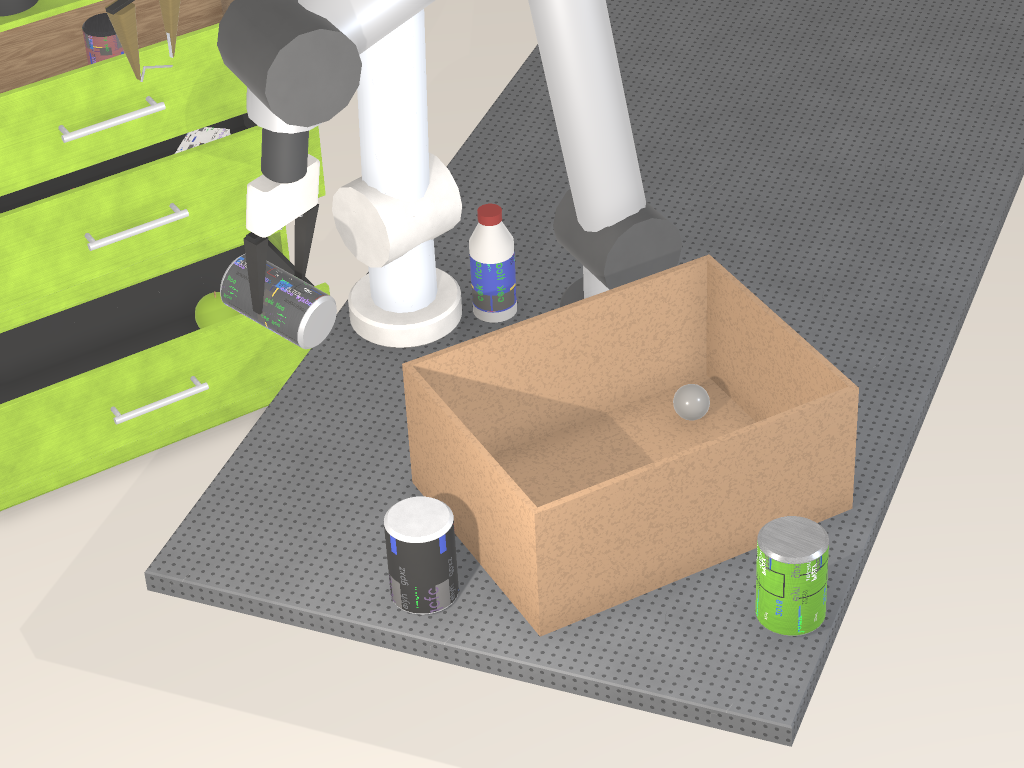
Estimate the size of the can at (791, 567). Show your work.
Real size ≈ 12.6 cm
Edge pixels: (790, 635), (793, 516)
Size in the image = √((793 − 790)² + (635 − 516)²) = 119 px
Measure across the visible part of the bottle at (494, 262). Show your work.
Real size ≈ 5.4 cm
Edge pixels: (470, 264), (514, 261)
Size in the image = √((514 − 470)² + (264 − 261)²) = 44 px
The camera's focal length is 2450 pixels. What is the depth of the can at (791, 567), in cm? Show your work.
Depth = focal length × real size ÷ size in the image = 2450 × 12.6 ÷ 119 = 259.4 cm
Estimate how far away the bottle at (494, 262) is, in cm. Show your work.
Depth = focal length × real size ÷ size in the image = 2450 × 5.4 ÷ 44 = 300.7 cm
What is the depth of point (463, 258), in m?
3.160
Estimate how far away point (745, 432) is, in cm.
258.0
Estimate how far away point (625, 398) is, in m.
2.892
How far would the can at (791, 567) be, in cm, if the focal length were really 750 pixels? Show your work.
Depth = focal length × real size ÷ size in the image = 750 × 12.6 ÷ 119 = 79.4 cm
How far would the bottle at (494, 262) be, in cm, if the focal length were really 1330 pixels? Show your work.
Depth = focal length × real size ÷ size in the image = 1330 × 5.4 ÷ 44 = 163.2 cm
